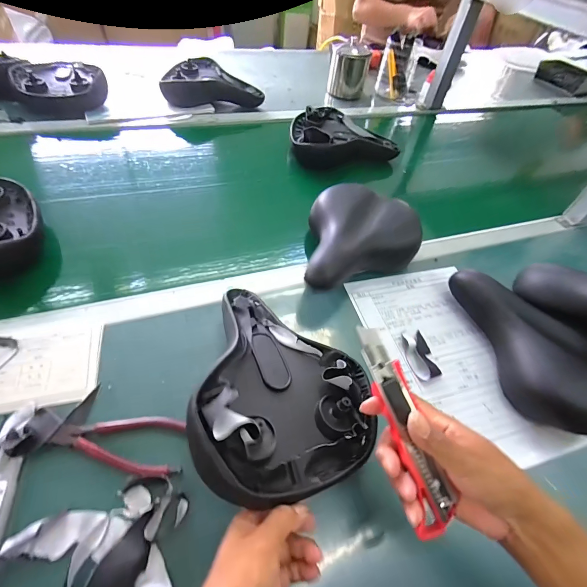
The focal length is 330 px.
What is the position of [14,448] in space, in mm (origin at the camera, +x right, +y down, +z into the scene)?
(-266, 147, 313)

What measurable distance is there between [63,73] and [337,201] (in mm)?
795

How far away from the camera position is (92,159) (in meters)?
0.68

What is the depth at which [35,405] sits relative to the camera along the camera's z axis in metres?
0.35

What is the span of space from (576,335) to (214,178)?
2.189 feet

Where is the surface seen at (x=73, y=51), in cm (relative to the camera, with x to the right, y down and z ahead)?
(-62.8, -69.0, 93.6)

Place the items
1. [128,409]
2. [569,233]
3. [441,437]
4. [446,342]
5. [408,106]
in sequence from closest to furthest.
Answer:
[441,437], [128,409], [446,342], [569,233], [408,106]

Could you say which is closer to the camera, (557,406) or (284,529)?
(284,529)

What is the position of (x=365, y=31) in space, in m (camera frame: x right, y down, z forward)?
(0.349, -1.277, 1.603)

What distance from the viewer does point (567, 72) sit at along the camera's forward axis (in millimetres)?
1243

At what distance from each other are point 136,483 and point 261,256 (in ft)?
1.15

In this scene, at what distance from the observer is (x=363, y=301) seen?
0.50 metres

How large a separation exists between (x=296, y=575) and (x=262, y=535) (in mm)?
73

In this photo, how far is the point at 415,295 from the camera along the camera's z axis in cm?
51.8

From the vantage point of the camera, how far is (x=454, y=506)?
0.26 meters

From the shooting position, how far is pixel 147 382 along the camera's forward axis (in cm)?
38.4

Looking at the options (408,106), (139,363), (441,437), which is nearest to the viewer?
(441,437)

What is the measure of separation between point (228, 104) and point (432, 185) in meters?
1.20

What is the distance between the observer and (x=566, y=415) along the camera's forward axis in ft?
1.24

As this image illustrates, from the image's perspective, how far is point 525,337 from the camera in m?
0.42

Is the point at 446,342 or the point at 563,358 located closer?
the point at 563,358

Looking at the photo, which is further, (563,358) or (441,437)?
(563,358)

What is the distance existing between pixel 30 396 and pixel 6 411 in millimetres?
23
